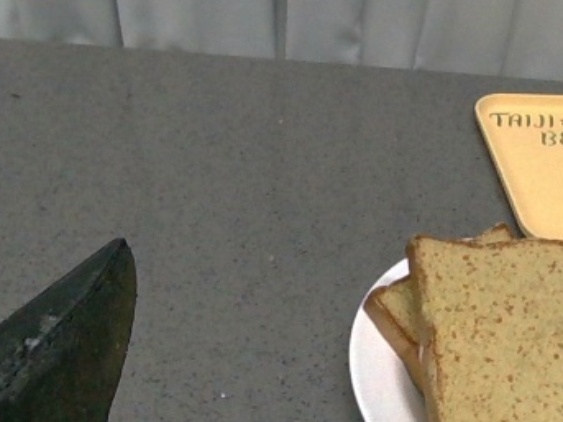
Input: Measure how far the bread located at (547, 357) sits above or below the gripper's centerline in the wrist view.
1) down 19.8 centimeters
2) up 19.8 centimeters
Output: 1)
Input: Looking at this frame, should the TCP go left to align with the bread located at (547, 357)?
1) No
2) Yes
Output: 1)
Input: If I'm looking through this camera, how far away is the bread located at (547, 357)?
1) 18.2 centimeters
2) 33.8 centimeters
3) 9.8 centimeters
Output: 2)
